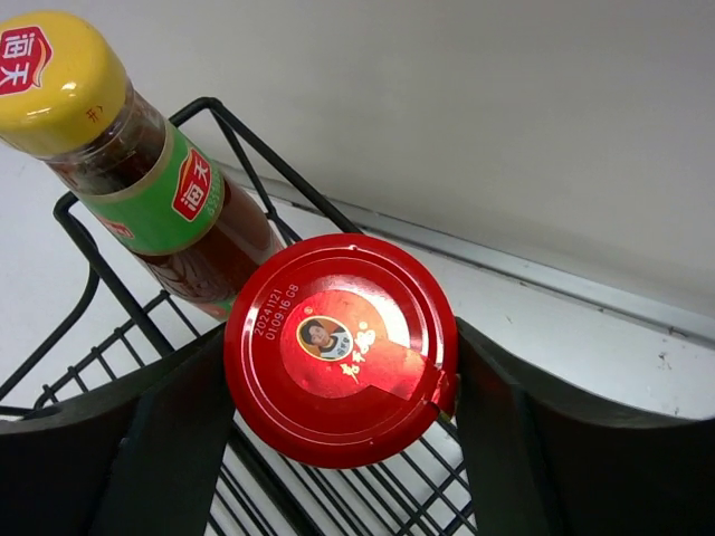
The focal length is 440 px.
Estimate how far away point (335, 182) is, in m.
0.443
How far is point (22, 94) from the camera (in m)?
0.092
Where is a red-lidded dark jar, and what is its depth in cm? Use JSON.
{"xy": [341, 356], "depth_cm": 11.5}
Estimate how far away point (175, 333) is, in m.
0.420
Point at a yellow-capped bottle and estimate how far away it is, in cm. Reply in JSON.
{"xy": [73, 112], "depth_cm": 9.5}
